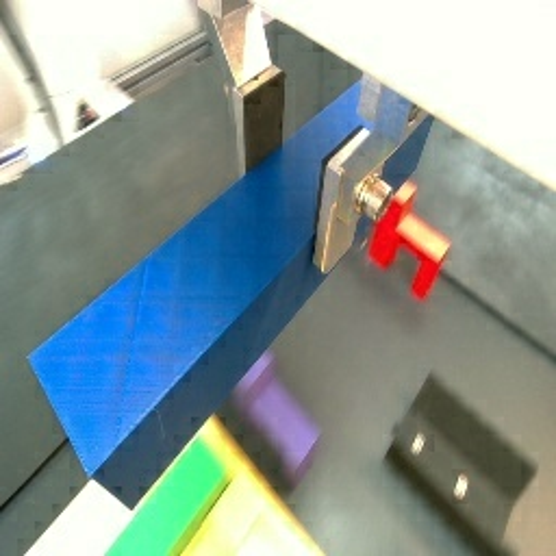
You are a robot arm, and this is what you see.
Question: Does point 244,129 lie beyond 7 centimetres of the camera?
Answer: Yes

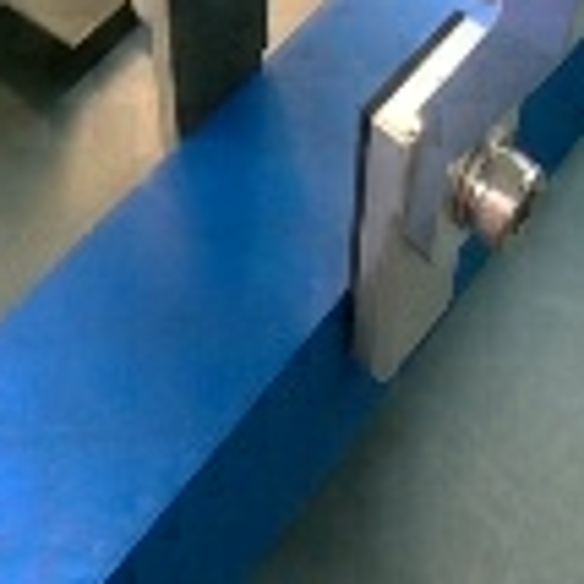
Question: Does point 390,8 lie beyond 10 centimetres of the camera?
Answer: Yes

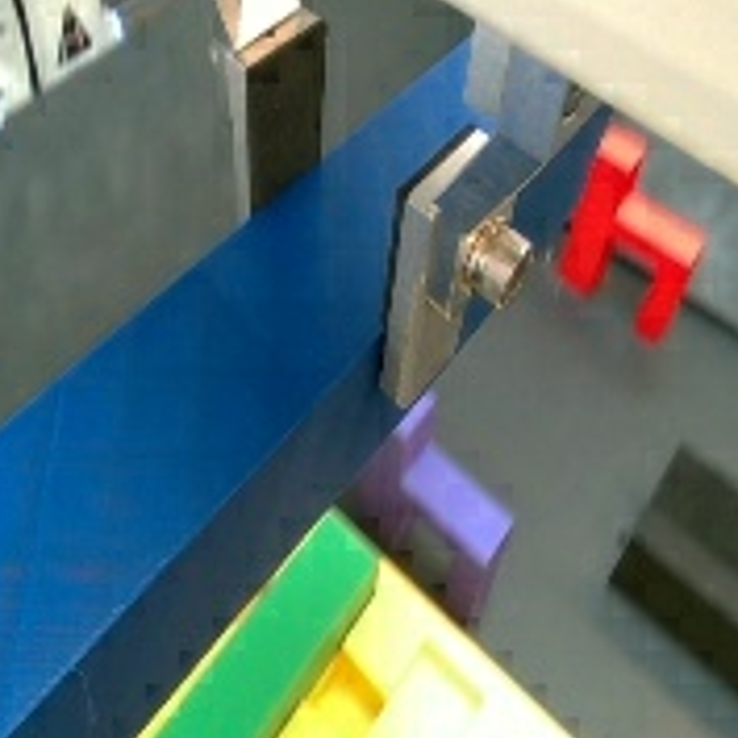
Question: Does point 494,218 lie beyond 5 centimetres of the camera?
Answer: Yes

